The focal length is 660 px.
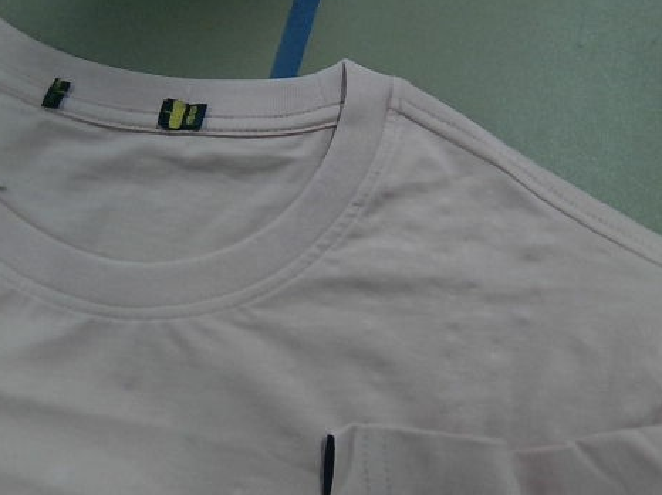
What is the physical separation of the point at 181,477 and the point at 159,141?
4.70 inches

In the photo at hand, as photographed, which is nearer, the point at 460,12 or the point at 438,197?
the point at 438,197

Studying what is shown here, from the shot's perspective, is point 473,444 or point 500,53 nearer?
point 473,444

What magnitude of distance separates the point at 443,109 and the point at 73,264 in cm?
14.6

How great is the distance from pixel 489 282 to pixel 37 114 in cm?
17.9

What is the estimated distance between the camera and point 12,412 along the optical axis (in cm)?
21.7

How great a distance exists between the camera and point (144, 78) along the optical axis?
0.25 meters

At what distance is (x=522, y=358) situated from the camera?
0.22 metres

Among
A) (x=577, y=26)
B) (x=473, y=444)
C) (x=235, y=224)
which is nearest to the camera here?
(x=473, y=444)

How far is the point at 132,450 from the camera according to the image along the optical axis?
21.3 centimetres

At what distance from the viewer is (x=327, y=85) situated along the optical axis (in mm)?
248

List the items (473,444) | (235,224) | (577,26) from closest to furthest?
(473,444) → (235,224) → (577,26)

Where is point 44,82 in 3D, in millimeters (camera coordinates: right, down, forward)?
(-111, -64, 250)

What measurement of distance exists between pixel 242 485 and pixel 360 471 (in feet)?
0.12

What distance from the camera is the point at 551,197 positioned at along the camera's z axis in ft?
0.78

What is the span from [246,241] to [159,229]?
3.2 centimetres

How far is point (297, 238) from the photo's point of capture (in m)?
0.23

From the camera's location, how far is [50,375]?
8.67 inches

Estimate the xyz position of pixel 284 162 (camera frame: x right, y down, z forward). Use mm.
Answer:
(-17, -31, 240)

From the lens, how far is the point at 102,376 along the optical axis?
0.22 meters

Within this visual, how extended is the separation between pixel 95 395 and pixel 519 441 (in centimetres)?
13.9

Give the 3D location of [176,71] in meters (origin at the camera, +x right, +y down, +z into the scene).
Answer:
(-0.060, -0.069, 0.252)

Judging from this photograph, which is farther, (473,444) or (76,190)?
(76,190)
